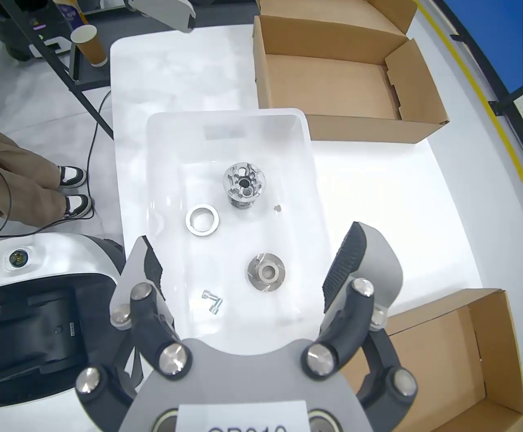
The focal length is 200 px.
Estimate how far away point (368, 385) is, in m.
0.067
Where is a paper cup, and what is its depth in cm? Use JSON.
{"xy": [88, 44], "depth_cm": 51.9}
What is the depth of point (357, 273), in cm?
7.9
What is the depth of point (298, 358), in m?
0.056
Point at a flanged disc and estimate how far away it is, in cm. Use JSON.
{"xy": [265, 272], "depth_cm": 27.8}
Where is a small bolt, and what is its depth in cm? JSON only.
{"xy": [215, 308], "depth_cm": 26.6}
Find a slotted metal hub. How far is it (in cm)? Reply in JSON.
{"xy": [244, 184], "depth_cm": 26.3}
